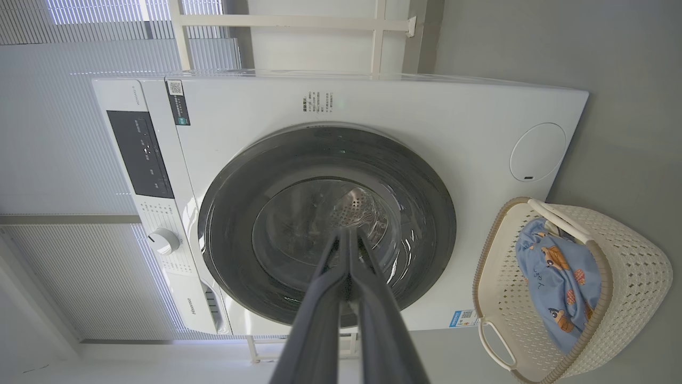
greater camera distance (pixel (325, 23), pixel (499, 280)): pixel (325, 23)
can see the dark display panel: true
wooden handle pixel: no wooden handle visible
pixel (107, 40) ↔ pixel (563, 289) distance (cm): 189
